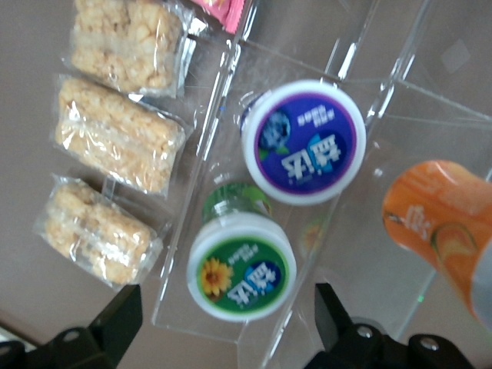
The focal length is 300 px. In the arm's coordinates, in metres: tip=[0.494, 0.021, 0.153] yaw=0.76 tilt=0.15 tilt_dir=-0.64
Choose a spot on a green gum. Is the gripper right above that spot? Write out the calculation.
Green gum: at (241, 265)
Spot straight below the gripper: (230, 286)
Offset right in the image ≈ 0.006 m
Offset up in the image ≈ 0.018 m
Image right, in the arm's axes = (cos(yaw), sin(yaw)) = (cos(0.76), sin(0.76)) = (0.725, 0.689)
Image up, in the arm's axes = (-sin(yaw), cos(yaw)) = (-0.689, 0.725)
Move = offset right × image right + offset up × image up = 0.006 × (0.725, 0.689) + 0.018 × (-0.689, 0.725) = (-0.008, 0.017) m
New position = tip + move = (0.494, 0.021) + (-0.008, 0.017) = (0.486, 0.038) m
Distance to move = √((-0.008)² + 0.017²) = 0.019 m
Lined up (within 0.02 m)? 0.019 < 0.02, so yes
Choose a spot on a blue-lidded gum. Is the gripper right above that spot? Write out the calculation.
Blue-lidded gum: at (304, 141)
Spot straight below the gripper: (230, 286)
Offset right in the image ≈ 0.033 m
Offset up in the image ≈ 0.076 m
Image right, in the arm's axes = (cos(yaw), sin(yaw)) = (cos(0.76), sin(0.76)) = (0.725, 0.689)
Image up, in the arm's axes = (-sin(yaw), cos(yaw)) = (-0.689, 0.725)
Move = offset right × image right + offset up × image up = 0.033 × (0.725, 0.689) + 0.076 × (-0.689, 0.725) = (-0.028, 0.078) m
New position = tip + move = (0.494, 0.021) + (-0.028, 0.078) = (0.466, 0.099) m
Distance to move = √((-0.028)² + 0.078²) = 0.083 m
Lined up (within 0.02 m)? 0.083 ≥ 0.02, so no
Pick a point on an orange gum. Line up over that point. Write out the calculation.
Orange gum: at (438, 230)
Spot straight below the gripper: (230, 286)
Offset right in the image ≈ 0.085 m
Offset up in the image ≈ 0.042 m
Image right, in the arm's axes = (cos(yaw), sin(yaw)) = (cos(0.76), sin(0.76)) = (0.725, 0.689)
Image up, in the arm's axes = (-sin(yaw), cos(yaw)) = (-0.689, 0.725)
Move = offset right × image right + offset up × image up = 0.085 × (0.725, 0.689) + 0.042 × (-0.689, 0.725) = (0.033, 0.089) m
New position = tip + move = (0.494, 0.021) + (0.033, 0.089) = (0.527, 0.110) m
Distance to move = √(0.033² + 0.089²) = 0.095 m
Lined up already (within 0.02 m)? 0.095 ≥ 0.02, so no
